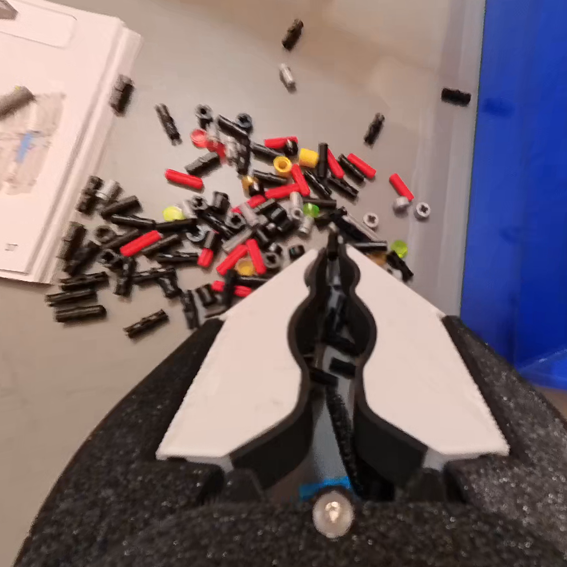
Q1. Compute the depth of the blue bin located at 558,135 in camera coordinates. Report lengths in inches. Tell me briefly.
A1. The camera is separated from the blue bin located at 558,135 by 4.1 inches.

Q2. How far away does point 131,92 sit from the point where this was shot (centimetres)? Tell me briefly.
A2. Point 131,92 is at a depth of 18.0 centimetres.

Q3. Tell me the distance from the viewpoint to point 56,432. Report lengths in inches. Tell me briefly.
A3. Point 56,432 lies at roughly 5.8 inches from the camera.

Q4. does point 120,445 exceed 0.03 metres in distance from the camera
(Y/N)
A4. Y

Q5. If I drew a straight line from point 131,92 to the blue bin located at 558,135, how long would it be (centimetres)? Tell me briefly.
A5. Point 131,92 and the blue bin located at 558,135 are 17.9 centimetres apart.

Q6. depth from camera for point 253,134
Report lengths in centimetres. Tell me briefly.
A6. The z-distance from the camera to point 253,134 is 17.8 centimetres.

